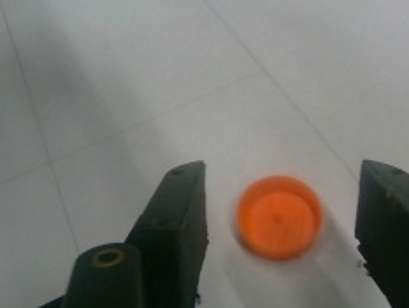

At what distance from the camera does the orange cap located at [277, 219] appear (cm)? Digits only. 12
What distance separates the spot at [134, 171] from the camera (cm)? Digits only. 14
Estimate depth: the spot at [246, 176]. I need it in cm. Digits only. 13
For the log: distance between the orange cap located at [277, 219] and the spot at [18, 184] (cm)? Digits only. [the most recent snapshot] 9
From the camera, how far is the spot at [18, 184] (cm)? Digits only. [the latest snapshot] 14
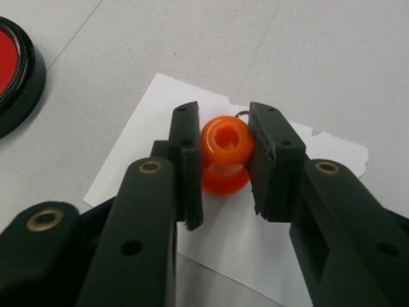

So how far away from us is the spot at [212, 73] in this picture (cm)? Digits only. 14
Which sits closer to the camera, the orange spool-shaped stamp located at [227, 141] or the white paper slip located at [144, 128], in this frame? orange spool-shaped stamp
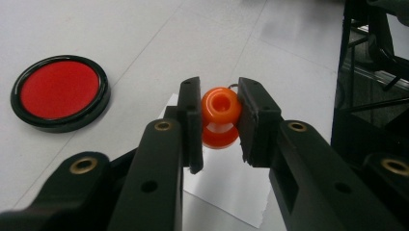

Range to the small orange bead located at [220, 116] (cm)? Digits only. 9
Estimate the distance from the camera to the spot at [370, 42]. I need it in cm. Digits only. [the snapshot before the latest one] 15
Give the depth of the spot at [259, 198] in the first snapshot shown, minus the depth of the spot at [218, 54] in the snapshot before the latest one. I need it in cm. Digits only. -2
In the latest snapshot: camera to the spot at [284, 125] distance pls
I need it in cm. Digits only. 8
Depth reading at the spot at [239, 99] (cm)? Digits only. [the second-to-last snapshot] 13
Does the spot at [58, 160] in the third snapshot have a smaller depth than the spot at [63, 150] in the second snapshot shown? nope
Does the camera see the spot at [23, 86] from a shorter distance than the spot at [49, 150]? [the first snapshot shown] nope
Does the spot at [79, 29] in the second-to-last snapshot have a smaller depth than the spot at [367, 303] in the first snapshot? nope
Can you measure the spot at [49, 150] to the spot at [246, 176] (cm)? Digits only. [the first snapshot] 8
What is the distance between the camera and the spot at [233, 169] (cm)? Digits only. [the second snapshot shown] 10
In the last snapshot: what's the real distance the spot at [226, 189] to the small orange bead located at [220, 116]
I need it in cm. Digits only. 8
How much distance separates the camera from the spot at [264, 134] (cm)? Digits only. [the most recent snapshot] 8
